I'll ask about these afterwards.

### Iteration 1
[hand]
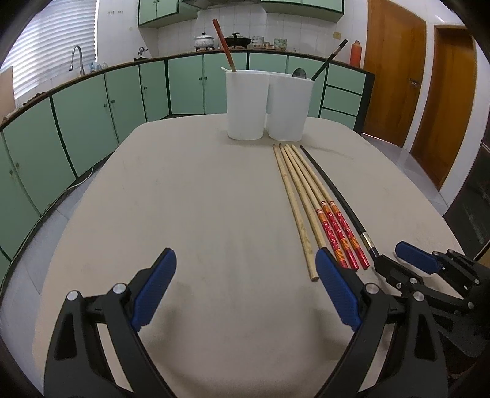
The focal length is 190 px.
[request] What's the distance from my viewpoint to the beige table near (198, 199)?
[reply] 206 mm
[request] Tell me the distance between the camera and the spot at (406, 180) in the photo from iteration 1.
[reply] 266 mm

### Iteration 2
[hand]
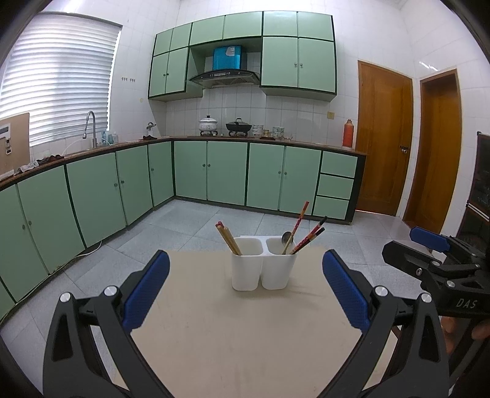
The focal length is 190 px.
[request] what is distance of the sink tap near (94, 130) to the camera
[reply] 1300 mm
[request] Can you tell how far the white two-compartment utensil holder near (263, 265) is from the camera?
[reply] 406 mm
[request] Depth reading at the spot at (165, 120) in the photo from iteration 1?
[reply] 418 mm
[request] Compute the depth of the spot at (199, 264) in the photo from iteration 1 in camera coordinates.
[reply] 147 mm
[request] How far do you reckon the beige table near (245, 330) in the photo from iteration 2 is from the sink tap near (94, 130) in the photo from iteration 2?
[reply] 2029 mm
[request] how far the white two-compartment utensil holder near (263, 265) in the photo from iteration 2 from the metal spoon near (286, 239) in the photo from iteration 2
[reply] 88 mm
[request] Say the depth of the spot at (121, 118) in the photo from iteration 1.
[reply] 1250 mm
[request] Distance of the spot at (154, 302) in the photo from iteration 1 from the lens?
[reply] 75 mm
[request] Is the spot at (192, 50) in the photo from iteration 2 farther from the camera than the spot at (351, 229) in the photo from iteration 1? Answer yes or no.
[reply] yes
